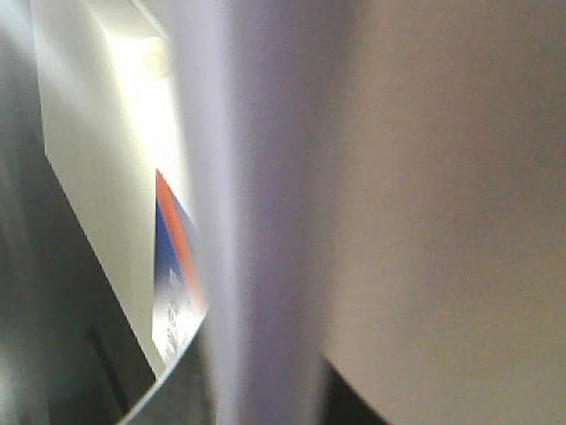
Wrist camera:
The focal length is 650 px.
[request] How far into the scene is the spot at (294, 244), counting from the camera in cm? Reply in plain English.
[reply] It's roughly 21.8 cm from the lens.
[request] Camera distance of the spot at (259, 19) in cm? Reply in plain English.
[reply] Its depth is about 18.7 cm.
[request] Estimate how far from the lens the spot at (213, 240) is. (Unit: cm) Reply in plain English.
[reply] About 17.0 cm from the camera.
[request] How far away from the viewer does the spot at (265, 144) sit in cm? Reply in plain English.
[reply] It's about 18.7 cm away.
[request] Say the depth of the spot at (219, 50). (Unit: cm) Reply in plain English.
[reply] The spot at (219, 50) sits about 21.1 cm away.
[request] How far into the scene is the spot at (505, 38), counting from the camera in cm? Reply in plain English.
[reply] Close to 25.4 cm.
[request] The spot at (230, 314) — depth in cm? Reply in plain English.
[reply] 10.6 cm.
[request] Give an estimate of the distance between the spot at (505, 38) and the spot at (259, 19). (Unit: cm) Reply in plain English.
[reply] Straight line: 11.5 cm.
